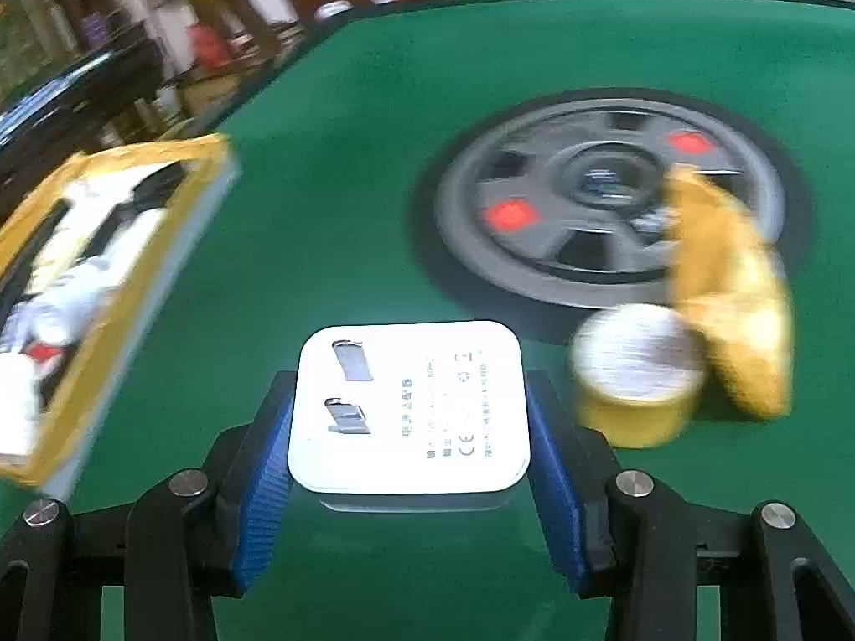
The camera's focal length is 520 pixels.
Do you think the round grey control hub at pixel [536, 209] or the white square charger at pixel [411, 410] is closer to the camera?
The white square charger.

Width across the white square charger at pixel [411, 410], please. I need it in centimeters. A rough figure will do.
5 centimeters.

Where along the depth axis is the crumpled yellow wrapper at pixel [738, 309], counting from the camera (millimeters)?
128 millimeters.

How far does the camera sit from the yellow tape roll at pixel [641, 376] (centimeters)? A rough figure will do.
14 centimeters.

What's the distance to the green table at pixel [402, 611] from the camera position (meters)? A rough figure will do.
0.13 meters.

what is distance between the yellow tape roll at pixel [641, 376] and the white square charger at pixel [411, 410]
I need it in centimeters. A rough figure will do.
8 centimeters.

